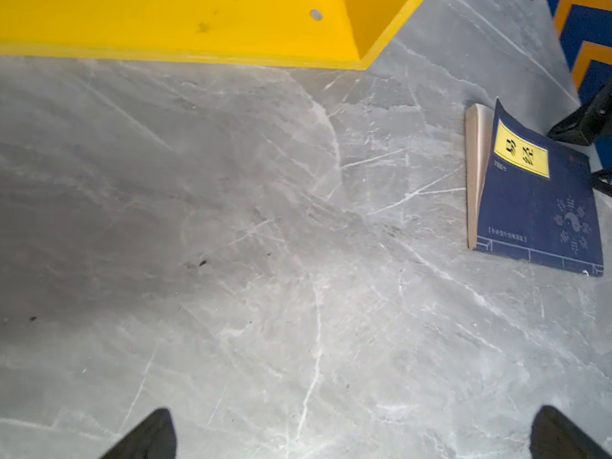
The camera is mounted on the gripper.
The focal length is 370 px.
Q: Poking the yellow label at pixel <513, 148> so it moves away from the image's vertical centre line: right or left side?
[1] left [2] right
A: 1
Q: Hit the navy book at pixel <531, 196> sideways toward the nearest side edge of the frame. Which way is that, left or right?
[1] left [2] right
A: 2
